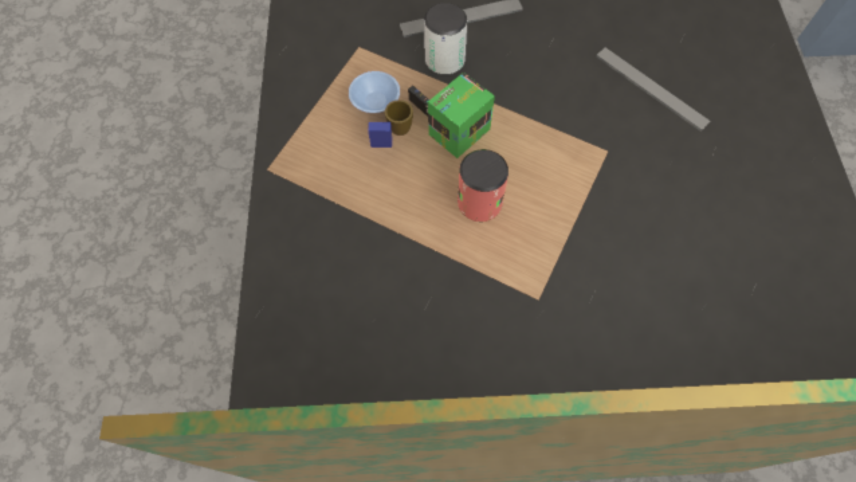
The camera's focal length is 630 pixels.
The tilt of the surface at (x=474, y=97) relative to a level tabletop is 0°.
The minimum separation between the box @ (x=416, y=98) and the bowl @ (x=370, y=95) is 1.4 cm.
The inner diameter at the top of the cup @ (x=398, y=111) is 4.1 cm.
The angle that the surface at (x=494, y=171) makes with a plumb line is 90°.
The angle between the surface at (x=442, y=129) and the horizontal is 90°.
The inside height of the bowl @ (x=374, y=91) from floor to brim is 2.5 cm.
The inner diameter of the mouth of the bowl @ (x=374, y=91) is 8.2 cm.
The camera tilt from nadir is 24°.
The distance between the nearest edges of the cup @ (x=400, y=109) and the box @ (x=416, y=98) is 2.7 cm.
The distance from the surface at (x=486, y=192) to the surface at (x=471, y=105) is 16.3 cm.
